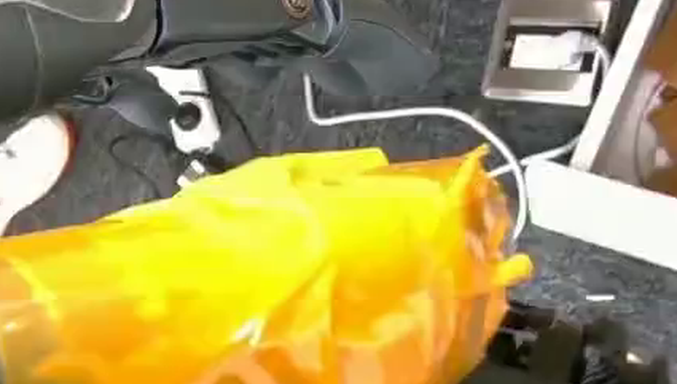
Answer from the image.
From where the picture was taken, the point at 526,360 is about 26.8 cm away.
The distance from the camera to the point at 668,239 comes out to 59.3 cm.
In this image, the depth of the point at 195,134 is roughly 83.7 cm.
